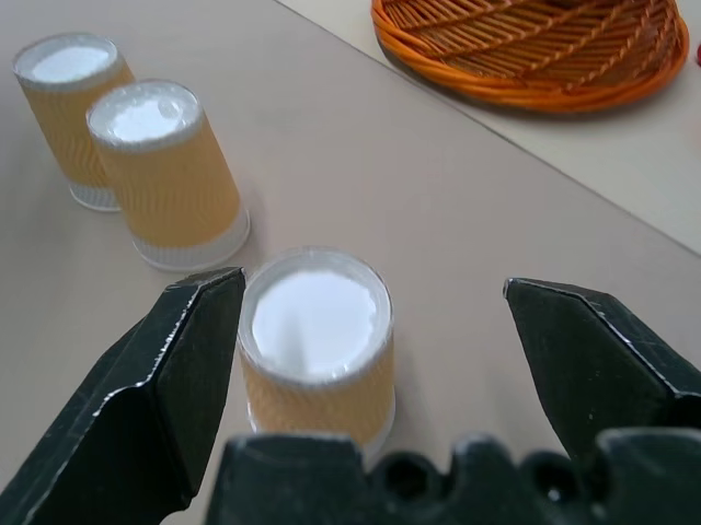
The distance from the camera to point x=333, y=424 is 15.1 cm.
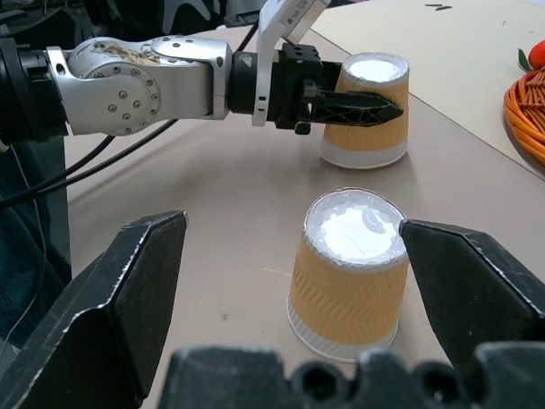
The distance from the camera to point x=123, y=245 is 7.0 cm.
